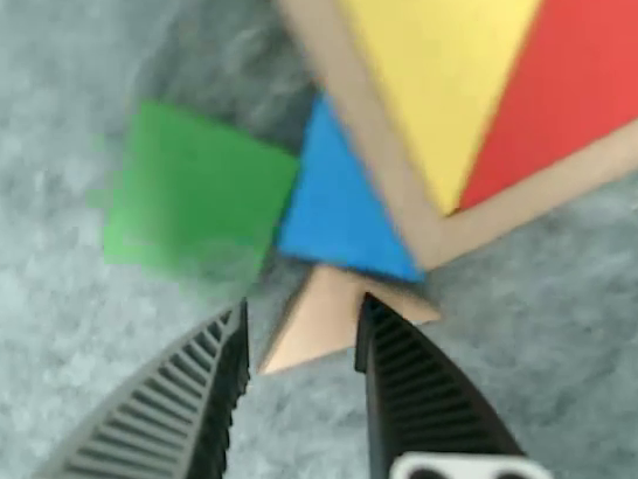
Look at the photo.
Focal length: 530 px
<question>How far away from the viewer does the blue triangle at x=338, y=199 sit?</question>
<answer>4.2 inches</answer>
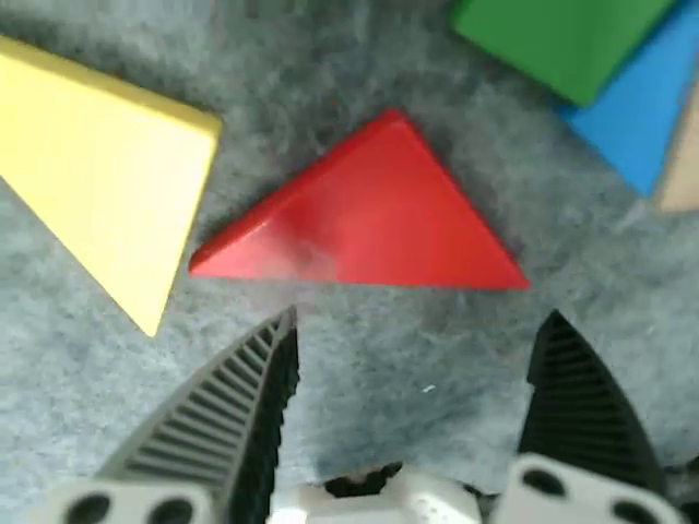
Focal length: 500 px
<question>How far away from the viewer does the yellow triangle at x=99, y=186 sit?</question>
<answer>4.0 inches</answer>
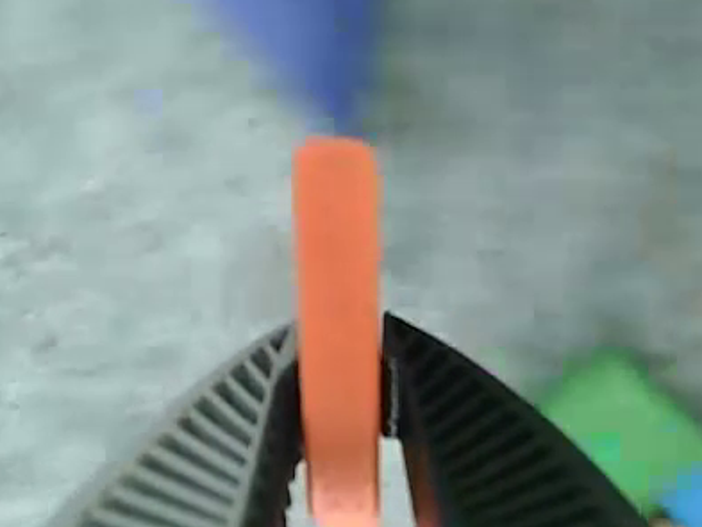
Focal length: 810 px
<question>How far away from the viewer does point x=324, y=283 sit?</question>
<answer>4.0 inches</answer>
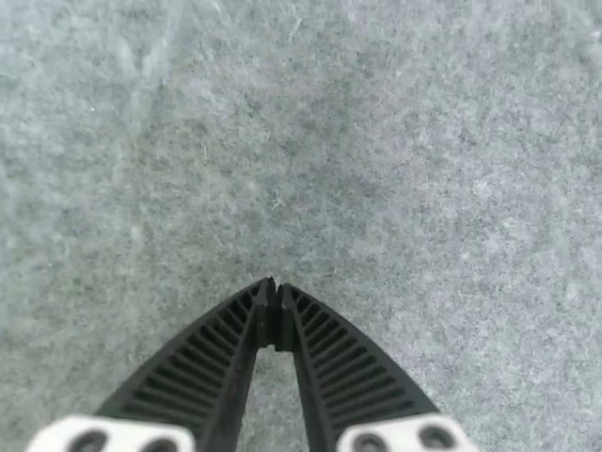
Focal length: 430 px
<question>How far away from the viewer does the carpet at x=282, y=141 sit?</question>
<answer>6.0 inches</answer>
